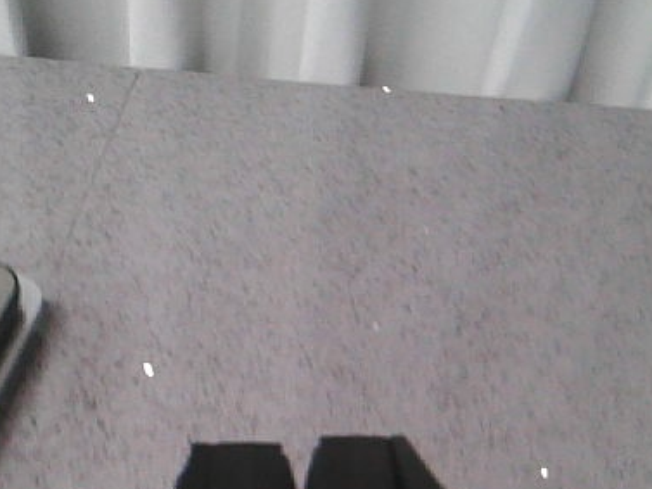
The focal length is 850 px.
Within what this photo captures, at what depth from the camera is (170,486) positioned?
35.5 cm

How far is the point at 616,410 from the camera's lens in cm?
41.6

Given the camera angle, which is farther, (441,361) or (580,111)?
(580,111)

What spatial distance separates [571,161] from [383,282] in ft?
0.621

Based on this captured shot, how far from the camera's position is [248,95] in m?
0.614

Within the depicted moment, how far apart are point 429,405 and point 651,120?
0.338 metres

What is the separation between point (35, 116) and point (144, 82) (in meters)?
0.085

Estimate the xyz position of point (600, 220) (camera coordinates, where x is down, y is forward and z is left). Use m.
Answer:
(-0.014, 0.533, -0.167)

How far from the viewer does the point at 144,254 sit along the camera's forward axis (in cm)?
46.9

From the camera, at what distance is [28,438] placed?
0.368 m

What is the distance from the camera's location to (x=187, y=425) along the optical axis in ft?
1.251

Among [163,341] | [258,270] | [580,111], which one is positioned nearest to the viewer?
[163,341]

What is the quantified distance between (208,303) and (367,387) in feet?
0.318

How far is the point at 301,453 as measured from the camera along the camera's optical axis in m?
0.376

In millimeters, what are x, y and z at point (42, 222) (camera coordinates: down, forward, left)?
(-13, 483, 163)

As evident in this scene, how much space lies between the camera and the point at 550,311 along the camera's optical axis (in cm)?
46.5

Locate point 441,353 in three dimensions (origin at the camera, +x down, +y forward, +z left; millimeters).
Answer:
(55, 433, -58)

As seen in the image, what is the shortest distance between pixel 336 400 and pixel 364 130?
243 mm

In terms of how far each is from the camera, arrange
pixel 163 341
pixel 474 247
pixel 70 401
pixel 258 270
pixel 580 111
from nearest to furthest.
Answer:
pixel 70 401 < pixel 163 341 < pixel 258 270 < pixel 474 247 < pixel 580 111

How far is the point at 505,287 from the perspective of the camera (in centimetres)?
47.6

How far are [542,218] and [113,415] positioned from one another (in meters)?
0.287

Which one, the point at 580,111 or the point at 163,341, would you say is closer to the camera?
the point at 163,341

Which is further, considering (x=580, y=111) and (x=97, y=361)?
(x=580, y=111)
